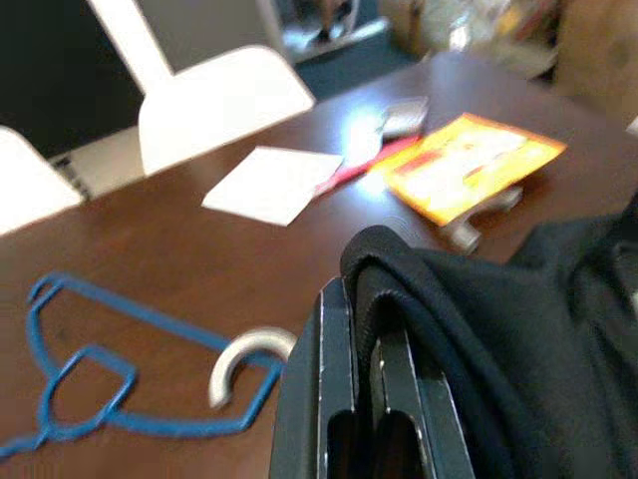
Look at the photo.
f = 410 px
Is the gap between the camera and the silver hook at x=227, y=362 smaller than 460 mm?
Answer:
Yes.
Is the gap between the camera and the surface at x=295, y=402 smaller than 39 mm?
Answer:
No.
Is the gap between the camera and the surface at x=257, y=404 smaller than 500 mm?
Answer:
Yes.
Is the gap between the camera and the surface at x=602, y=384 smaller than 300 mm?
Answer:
Yes.
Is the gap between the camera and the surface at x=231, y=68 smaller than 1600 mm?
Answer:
Yes.
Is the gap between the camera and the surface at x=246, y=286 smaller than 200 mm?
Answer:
No.
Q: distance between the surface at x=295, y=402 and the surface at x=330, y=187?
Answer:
Approximately 365 mm.
